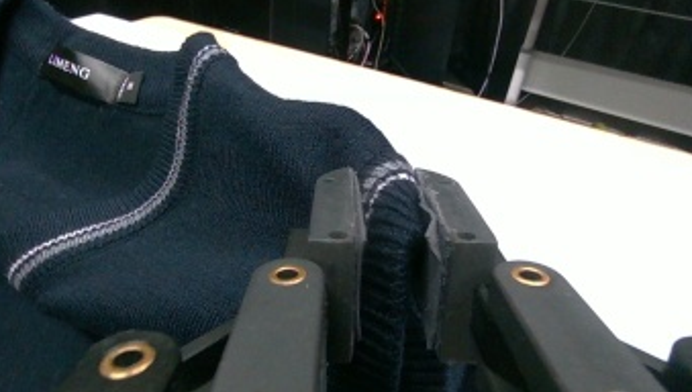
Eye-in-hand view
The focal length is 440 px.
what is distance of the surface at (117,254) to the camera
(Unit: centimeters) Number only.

16.8

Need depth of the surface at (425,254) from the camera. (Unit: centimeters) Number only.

9.2

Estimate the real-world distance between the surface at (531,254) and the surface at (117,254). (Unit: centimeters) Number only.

22.3

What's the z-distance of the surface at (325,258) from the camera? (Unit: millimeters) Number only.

81

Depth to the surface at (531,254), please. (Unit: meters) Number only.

0.267

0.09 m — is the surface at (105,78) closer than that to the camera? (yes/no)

No

